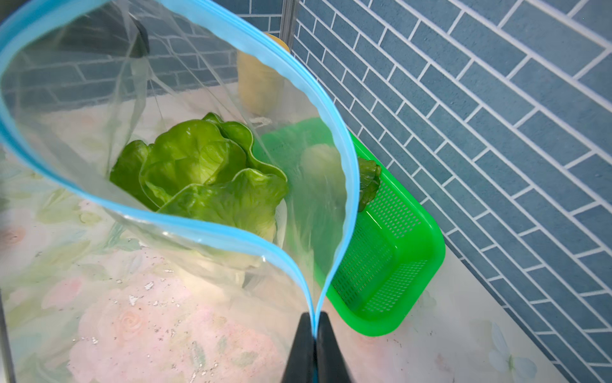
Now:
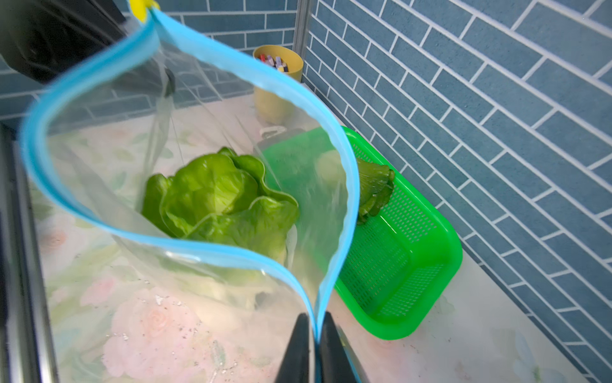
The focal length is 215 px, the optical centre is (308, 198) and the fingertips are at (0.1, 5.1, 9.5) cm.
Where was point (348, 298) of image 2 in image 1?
[332, 295]
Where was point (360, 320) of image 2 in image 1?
[345, 317]
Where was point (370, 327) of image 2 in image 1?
[354, 324]
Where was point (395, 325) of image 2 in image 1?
[379, 321]
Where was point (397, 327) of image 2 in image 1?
[381, 323]
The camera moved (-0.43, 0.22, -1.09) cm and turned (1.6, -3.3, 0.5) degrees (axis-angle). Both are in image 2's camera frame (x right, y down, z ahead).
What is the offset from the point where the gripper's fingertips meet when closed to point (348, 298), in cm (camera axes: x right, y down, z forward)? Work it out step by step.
Same point in image 1: (332, 295)
Lens distortion: small
With the camera's turn undone = (332, 295) rotated by (-1.6, 3.3, -0.5) degrees = (346, 303)
Disparity in y = 303 - 298 = 5 px, too small to triangulate
Depth by eye ≈ 32.0 cm
Right of the camera ≈ 5.9 cm
Down from the camera ≈ 13.9 cm
Offset = (right, down, depth) - fingertips = (5.9, 13.9, 32.0) - (0.1, 5.1, 9.5) = (5.8, 8.8, 22.5) cm
Is that point where the fingertips would close? no
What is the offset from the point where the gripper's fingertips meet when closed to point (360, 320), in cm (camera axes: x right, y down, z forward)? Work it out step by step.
Same point in image 1: (345, 317)
Lens distortion: small
With the camera's turn undone = (345, 317) rotated by (-1.6, 3.3, -0.5) degrees = (360, 326)
Disparity in y = 326 - 320 = 6 px, too small to triangulate
Depth by eye ≈ 30.8 cm
Right of the camera ≈ 7.4 cm
Down from the camera ≈ 16.2 cm
Offset = (right, down, depth) - fingertips = (7.4, 16.2, 30.8) - (0.1, 5.1, 9.5) = (7.3, 11.1, 21.3) cm
Is that point where the fingertips would close? no
